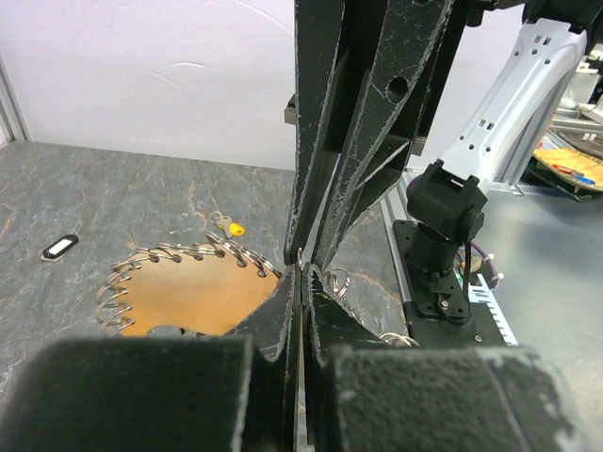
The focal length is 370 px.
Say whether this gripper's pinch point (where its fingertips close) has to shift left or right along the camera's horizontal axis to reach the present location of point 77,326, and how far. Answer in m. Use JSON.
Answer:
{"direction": "left", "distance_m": 0.244}

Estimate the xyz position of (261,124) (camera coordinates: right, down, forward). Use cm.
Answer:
(-8.9, -20.1, 72.4)

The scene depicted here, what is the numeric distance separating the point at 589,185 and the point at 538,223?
16.3cm

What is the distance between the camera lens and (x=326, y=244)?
0.153 metres

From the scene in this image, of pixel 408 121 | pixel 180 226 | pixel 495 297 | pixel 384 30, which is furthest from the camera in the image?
pixel 180 226

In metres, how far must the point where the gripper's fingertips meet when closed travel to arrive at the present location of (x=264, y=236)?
0.408

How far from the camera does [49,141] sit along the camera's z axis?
29.61 inches

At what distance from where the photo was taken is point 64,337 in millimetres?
380

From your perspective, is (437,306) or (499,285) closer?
(437,306)

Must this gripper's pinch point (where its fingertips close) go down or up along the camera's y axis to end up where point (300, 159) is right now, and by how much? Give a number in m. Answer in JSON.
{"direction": "up", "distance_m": 0.047}

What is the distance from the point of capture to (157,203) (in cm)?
58.9

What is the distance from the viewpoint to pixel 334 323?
0.090 m

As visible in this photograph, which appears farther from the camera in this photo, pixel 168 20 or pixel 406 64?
pixel 168 20

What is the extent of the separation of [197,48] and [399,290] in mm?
533

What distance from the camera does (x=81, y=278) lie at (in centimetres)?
44.7

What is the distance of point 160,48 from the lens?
0.650 meters

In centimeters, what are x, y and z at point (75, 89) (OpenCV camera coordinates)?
(-43.8, -26.0, 69.2)

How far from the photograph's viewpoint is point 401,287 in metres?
0.497

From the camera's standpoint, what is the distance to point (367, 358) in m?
0.033

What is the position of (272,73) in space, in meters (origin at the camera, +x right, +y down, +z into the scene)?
(-0.062, -0.279, 0.669)

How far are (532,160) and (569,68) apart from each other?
449 mm

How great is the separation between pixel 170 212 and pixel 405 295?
0.371m

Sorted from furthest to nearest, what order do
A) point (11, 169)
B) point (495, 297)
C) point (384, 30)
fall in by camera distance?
point (11, 169)
point (495, 297)
point (384, 30)

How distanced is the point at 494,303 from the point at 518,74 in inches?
11.20

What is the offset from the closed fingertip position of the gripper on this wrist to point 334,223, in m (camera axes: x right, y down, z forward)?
(0.013, -0.020, 0.002)

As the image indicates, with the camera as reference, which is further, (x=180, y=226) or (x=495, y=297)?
(x=180, y=226)
